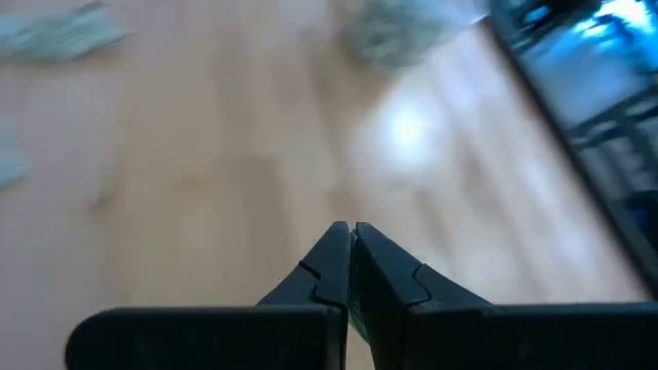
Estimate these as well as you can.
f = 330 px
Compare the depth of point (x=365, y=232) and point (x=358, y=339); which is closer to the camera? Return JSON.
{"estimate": "point (x=365, y=232)"}
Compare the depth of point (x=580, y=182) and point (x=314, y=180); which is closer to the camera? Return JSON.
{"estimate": "point (x=314, y=180)"}
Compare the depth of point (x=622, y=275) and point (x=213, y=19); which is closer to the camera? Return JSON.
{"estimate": "point (x=213, y=19)"}
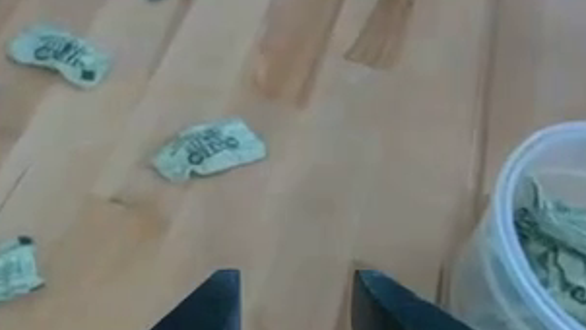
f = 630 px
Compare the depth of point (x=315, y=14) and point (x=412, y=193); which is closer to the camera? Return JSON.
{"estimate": "point (x=412, y=193)"}
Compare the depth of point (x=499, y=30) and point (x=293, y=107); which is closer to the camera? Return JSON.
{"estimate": "point (x=293, y=107)"}
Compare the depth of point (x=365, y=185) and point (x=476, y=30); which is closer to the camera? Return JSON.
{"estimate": "point (x=365, y=185)"}
